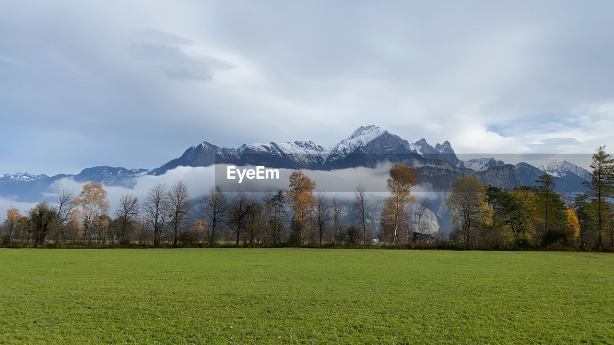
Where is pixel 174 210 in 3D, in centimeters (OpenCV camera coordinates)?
(-3051, 866, 7419)

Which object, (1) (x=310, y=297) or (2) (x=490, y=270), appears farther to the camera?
(2) (x=490, y=270)

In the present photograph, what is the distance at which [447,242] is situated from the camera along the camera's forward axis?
56.6 meters

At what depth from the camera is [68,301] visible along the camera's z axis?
14055 millimetres

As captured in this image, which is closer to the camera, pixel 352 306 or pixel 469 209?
pixel 352 306

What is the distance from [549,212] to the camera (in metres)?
60.3

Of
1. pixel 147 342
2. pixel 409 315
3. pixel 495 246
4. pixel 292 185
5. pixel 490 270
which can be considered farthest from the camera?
pixel 292 185

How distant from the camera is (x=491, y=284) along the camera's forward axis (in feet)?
59.0

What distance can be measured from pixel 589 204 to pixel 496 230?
48.3ft

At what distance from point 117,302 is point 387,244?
175 feet

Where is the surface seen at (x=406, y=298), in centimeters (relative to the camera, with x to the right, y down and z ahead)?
(448, 569, 1453)

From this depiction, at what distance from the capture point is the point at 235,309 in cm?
1280

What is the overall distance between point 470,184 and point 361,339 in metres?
64.5

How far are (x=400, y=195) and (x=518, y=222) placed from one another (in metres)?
24.6

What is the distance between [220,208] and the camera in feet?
261

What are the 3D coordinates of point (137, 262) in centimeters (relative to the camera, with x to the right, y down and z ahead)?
(-1635, 870, 3119)

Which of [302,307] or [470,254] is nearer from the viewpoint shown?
[302,307]

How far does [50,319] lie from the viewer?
11508 millimetres

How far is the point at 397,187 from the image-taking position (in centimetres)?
6119

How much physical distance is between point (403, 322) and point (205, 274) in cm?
1536

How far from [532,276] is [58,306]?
86.8 feet

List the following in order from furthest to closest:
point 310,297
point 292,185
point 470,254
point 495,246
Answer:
point 292,185 > point 495,246 > point 470,254 > point 310,297

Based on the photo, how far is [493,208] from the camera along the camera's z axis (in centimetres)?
6762
